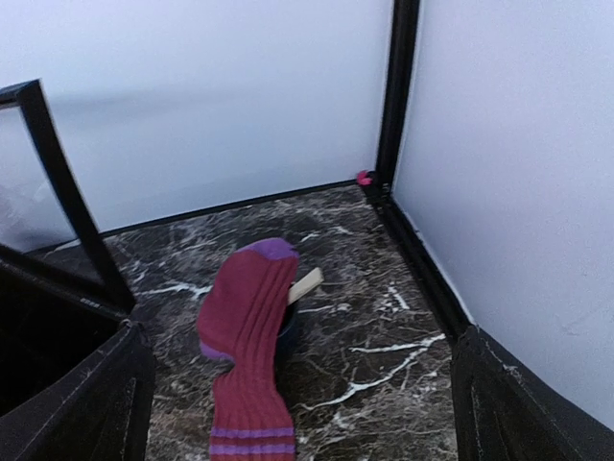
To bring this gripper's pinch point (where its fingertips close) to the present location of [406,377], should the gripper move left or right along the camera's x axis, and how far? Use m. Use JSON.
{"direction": "right", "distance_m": 0.119}

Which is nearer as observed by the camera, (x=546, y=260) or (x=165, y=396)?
(x=546, y=260)

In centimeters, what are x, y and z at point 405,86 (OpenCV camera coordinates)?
(16.6, -22.2, 45.4)

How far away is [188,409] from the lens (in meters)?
0.308

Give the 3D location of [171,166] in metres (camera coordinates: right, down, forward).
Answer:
(-0.191, -0.098, 0.466)

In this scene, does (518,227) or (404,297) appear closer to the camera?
(518,227)

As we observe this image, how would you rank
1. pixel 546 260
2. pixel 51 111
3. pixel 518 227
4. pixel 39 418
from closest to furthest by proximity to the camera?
pixel 39 418
pixel 546 260
pixel 518 227
pixel 51 111

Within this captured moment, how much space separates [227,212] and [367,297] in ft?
0.839

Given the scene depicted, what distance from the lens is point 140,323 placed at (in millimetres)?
382

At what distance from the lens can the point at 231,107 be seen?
43.0 centimetres

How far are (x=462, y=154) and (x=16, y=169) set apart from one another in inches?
19.88

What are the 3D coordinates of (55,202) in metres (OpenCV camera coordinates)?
(-0.222, -0.027, 0.245)

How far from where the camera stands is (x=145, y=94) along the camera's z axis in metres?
0.376

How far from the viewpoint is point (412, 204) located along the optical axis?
545 mm

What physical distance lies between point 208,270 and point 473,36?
0.450m

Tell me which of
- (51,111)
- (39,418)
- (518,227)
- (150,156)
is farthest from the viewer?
(150,156)

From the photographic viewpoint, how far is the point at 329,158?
1.796 feet

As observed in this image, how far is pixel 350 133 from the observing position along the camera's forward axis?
522 mm

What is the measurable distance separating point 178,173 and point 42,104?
31.3 cm

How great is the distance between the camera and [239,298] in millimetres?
299

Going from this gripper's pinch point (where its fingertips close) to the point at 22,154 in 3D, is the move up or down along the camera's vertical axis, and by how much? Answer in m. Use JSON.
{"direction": "up", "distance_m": 0.096}

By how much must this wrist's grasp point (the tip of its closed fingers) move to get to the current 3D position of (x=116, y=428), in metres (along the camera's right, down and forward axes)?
(-0.046, 0.019, -0.017)

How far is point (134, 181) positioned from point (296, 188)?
0.896 ft

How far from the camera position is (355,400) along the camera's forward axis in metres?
0.312

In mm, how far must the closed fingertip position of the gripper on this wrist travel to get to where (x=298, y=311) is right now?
317

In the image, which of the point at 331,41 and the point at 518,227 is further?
the point at 331,41

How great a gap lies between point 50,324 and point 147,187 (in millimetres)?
254
